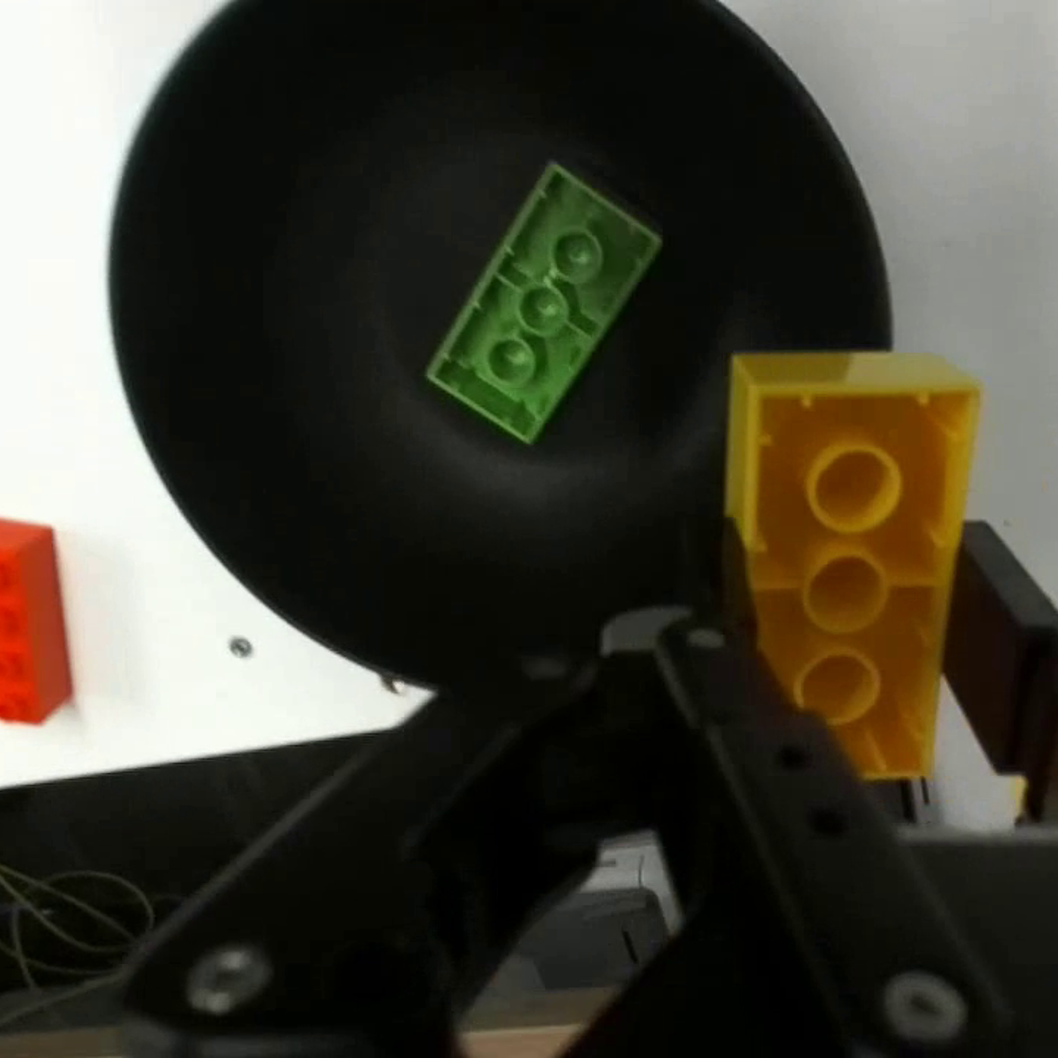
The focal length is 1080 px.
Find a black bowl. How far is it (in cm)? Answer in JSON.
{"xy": [316, 382], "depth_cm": 28.9}
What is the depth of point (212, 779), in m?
1.251
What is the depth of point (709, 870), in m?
0.098
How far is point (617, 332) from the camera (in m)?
0.288
